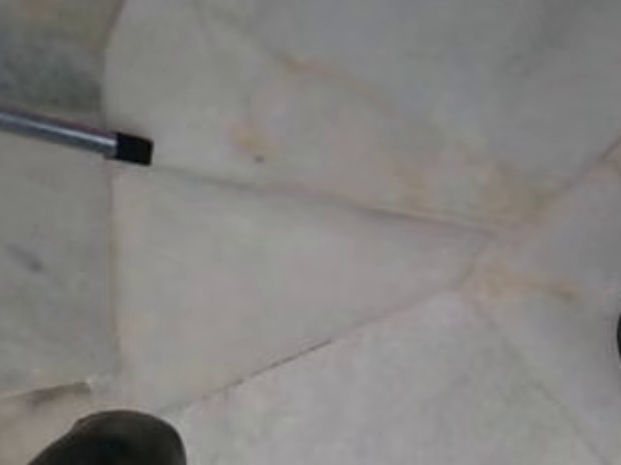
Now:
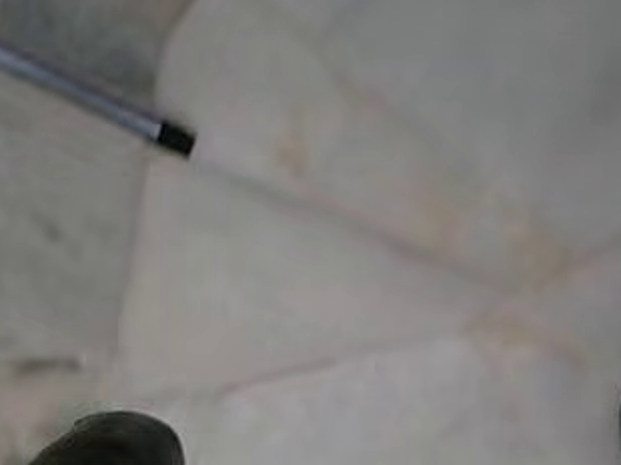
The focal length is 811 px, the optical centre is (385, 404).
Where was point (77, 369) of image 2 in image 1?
[86, 392]
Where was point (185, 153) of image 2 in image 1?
[145, 162]
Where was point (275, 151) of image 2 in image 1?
[233, 143]
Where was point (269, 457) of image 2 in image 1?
[286, 443]
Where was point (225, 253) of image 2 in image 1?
[204, 253]
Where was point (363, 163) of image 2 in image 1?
[321, 138]
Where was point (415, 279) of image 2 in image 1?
[394, 244]
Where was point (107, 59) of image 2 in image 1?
[49, 82]
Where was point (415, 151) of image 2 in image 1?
[370, 117]
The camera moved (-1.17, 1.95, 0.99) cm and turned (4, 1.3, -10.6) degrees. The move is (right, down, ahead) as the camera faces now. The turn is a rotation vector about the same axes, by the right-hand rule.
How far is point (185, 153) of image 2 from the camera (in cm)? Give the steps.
In image 1: (145, 162)
Lens distortion: small
Without the rotation = (145, 162) rotated by (-4, -1.3, 10.6) degrees = (173, 180)
Parallax in y = 180 - 153 = 27 px
Pixels from centre = 180 - 404 = -224 px
Depth = (focal length * move down - pixels from centre * move ahead) / parallax = (811 * 1.95 - (-224) * 0.99) / 27 = (1581.45 - (-221.76)) / 27 = 1803.21 / 27 = 66.8 cm
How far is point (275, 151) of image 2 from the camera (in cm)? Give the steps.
In image 1: (233, 143)
Lens distortion: small
Without the rotation = (233, 143) rotated by (-4, -1.3, 10.6) degrees = (262, 178)
Parallax in y = 178 - 151 = 27 px
Pixels from centre = 178 - 404 = -226 px
Depth = (focal length * move down - pixels from centre * move ahead) / parallax = (811 * 1.95 - (-226) * 0.99) / 27 = (1581.45 - (-223.74)) / 27 = 1805.19 / 27 = 66.9 cm
